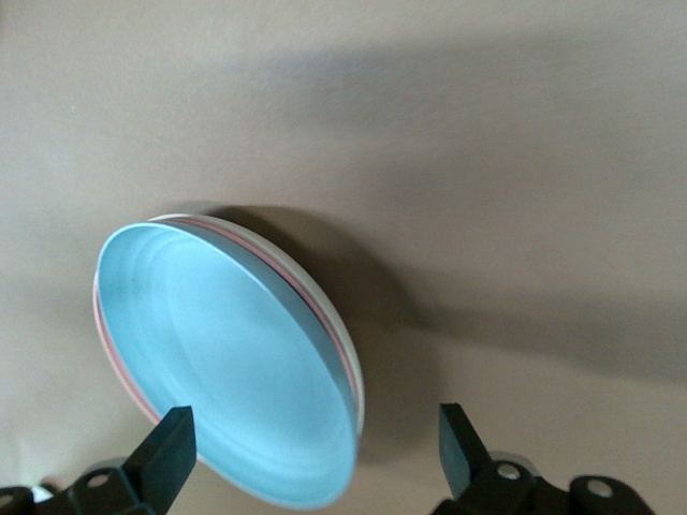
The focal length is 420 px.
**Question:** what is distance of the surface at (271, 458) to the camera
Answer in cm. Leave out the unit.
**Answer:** 27.7

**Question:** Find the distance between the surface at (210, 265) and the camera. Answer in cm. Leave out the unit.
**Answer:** 24.7

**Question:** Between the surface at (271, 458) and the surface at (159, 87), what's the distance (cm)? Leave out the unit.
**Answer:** 24.5

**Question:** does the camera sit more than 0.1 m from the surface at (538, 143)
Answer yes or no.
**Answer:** Yes.

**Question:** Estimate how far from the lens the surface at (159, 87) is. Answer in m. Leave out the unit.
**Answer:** 0.242

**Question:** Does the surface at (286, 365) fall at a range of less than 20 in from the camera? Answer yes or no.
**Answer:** Yes.

